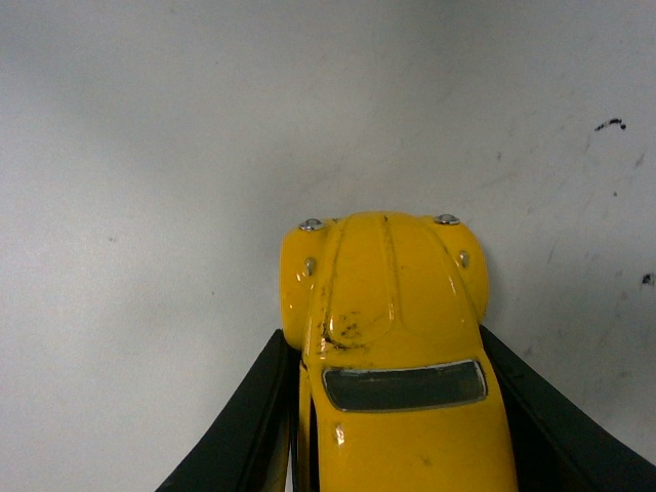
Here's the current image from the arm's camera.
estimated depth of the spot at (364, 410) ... 6.9cm.
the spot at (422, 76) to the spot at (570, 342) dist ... 8.4cm.
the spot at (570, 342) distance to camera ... 11.2cm.
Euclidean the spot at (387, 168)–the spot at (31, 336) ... 10.3cm.
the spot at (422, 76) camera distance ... 11.2cm.
